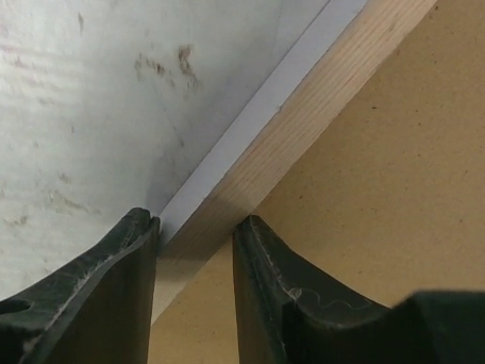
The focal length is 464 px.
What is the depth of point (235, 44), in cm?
13.4
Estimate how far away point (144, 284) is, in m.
0.106
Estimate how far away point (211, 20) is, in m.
0.130
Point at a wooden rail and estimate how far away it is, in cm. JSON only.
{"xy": [362, 43], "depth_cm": 11.7}
